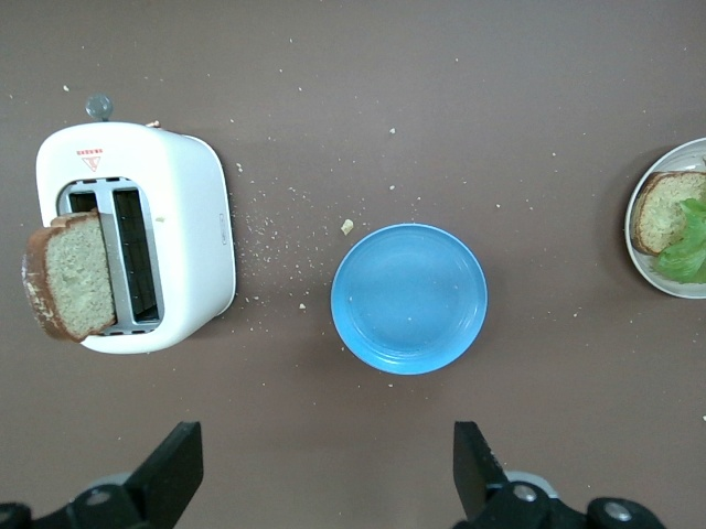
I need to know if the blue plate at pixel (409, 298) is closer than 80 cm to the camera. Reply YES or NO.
YES
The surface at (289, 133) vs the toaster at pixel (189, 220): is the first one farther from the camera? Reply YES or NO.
YES
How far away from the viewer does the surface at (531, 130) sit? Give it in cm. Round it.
Maybe 53 cm.
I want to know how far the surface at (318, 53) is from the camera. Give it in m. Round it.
I'd estimate 0.51 m.
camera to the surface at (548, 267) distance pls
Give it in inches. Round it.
22 in, roughly.
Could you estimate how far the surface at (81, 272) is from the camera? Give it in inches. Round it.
The surface at (81, 272) sits about 15 in away.
